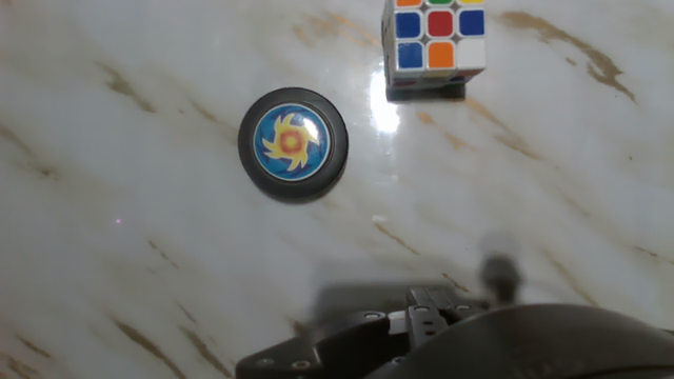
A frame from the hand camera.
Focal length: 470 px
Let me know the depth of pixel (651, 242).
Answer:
around 337 millimetres
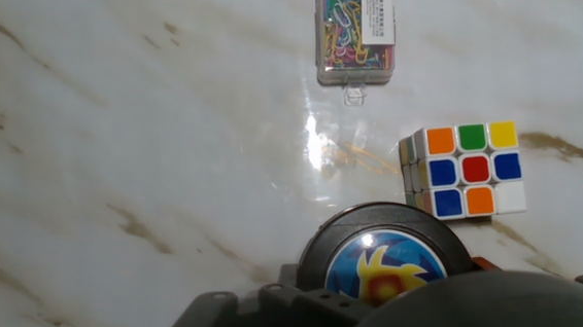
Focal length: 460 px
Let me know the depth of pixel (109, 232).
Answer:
around 324 millimetres
